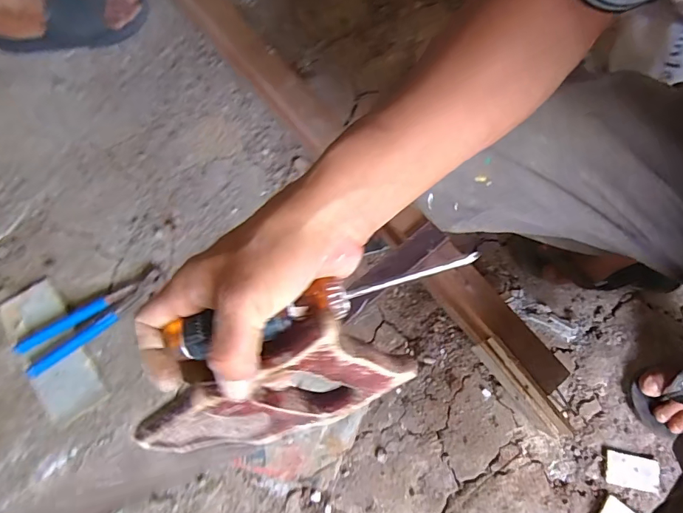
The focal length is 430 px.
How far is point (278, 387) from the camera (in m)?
0.269
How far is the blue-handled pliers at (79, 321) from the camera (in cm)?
66.9
